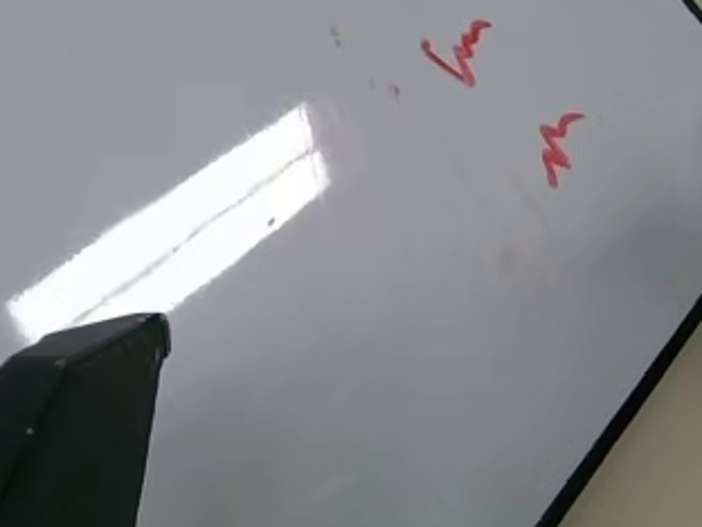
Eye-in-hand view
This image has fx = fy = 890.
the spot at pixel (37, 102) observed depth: 20 centimetres.
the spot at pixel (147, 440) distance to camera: 10 centimetres.
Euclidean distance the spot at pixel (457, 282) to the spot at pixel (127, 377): 14 centimetres.
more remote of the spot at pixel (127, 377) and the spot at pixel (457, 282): The spot at pixel (457, 282).
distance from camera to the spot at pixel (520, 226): 24 centimetres.
